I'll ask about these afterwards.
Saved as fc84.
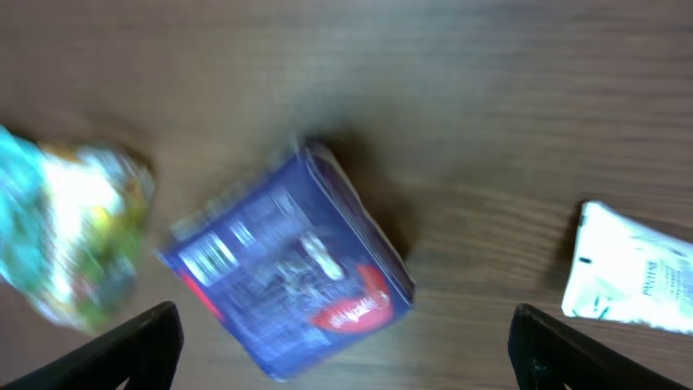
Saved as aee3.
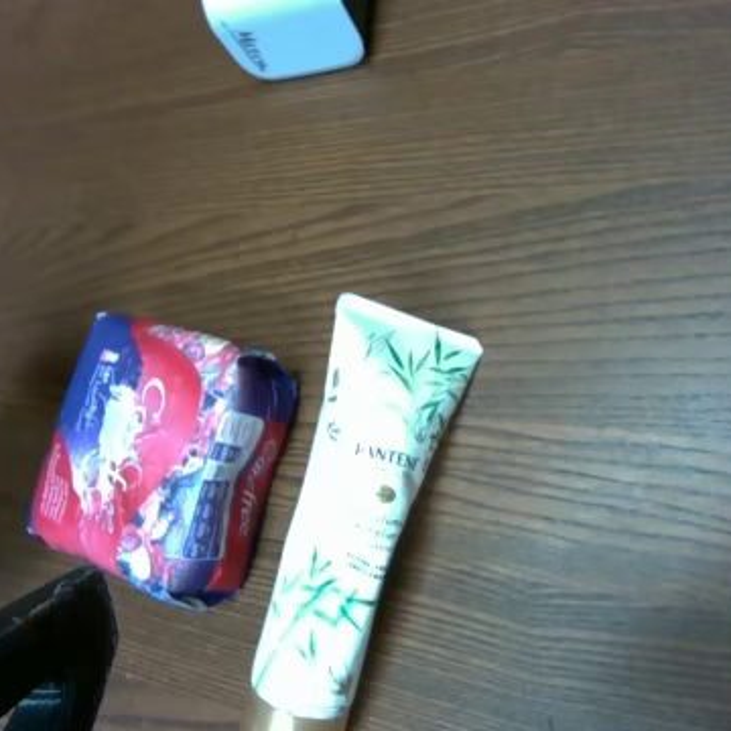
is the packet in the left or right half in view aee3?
Left
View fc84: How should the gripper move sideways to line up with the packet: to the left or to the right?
Right
